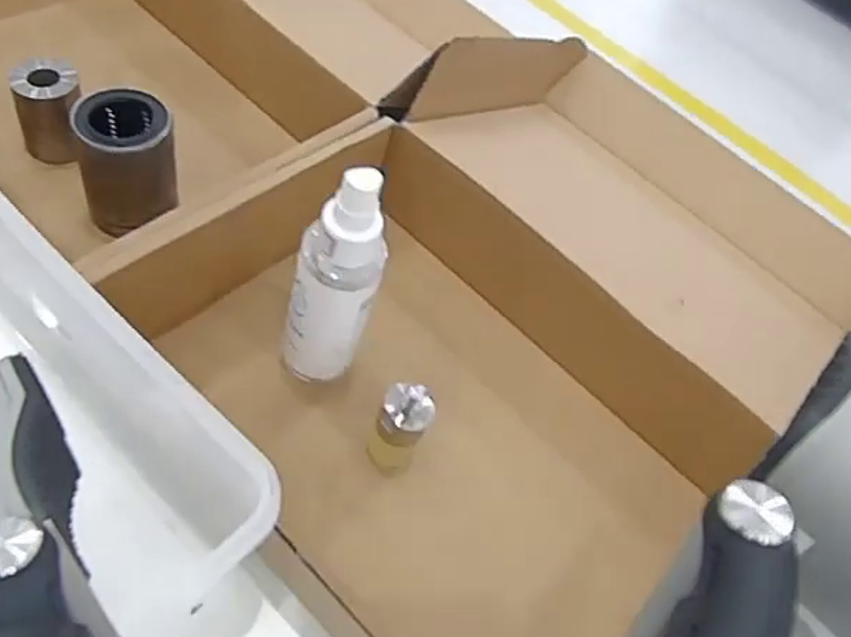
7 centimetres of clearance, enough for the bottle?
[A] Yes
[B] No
[A]
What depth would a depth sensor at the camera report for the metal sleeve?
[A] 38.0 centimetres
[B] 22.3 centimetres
[A]
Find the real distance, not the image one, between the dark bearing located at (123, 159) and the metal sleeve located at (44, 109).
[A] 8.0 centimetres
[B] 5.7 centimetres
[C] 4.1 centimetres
[A]
